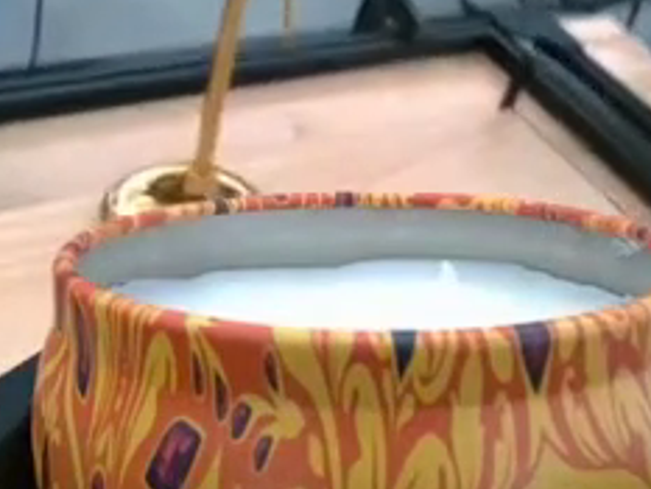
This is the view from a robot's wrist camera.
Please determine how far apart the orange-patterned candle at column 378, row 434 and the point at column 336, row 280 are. 38 mm
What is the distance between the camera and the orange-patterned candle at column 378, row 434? 63 mm
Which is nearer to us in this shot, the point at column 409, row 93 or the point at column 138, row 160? The point at column 138, row 160
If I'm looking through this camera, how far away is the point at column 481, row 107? 713 mm
